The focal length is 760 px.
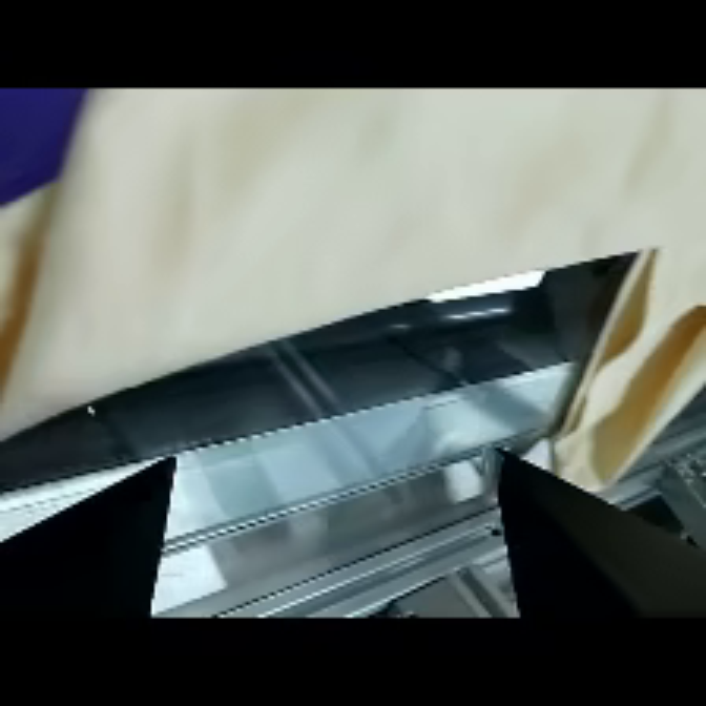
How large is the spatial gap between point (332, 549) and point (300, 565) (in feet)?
0.046

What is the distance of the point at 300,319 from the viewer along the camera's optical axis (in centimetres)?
17.2

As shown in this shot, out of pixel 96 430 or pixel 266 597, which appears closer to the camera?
pixel 96 430

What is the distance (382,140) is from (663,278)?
0.136 meters

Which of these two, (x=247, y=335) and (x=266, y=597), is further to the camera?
(x=266, y=597)

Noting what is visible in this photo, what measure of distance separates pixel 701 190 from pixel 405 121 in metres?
0.116

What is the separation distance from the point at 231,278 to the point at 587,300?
15.7 cm

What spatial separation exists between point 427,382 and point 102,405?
0.111m

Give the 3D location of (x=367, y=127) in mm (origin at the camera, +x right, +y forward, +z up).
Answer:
(8, 153, 48)

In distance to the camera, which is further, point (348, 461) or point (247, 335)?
point (348, 461)

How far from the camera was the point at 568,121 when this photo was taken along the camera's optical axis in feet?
0.595

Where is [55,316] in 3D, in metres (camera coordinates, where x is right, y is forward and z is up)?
(-0.051, 0.141, 0.009)

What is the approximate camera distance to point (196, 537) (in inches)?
8.86

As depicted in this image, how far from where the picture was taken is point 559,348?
0.287 m

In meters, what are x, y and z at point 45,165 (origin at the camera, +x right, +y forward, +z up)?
(-0.046, 0.123, 0.033)

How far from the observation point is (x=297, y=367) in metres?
0.218

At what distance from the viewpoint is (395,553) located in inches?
12.30

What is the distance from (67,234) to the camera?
132 millimetres

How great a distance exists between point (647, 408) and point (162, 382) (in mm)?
214

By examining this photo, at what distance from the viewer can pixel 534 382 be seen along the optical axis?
0.288 meters

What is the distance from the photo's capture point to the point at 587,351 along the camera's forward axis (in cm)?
29.0
